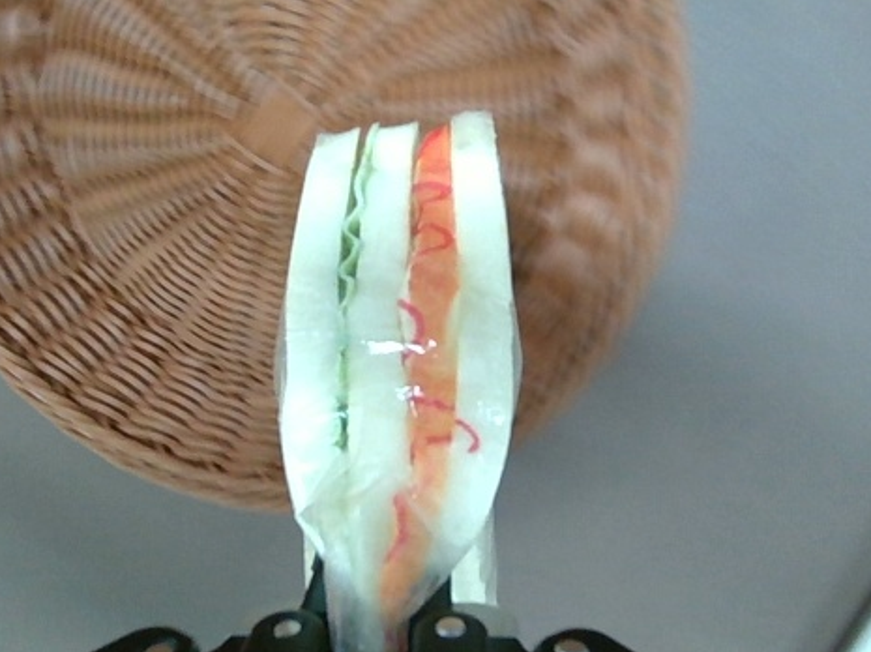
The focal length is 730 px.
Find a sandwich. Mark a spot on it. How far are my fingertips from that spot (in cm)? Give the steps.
Where the fingertips would meet: at (391, 570), depth ≈ 16.3 cm
Sandwich: at (398, 422), depth ≈ 14.3 cm
Forward = object depth - fingertip depth = 14.3 - 16.3 = -2.0 cm
Right of the fingertips ≈ 0.3 cm
Down from the fingertips ≈ -3.6 cm
Straight-line distance = √(forward² + right² + down²) = √((-2.0)² + 0.3² + (-3.6)²) = 4.1 cm
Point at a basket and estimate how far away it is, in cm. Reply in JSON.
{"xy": [177, 158], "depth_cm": 30.0}
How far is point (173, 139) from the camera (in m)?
0.298
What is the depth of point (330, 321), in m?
0.156
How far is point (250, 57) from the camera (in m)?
0.285
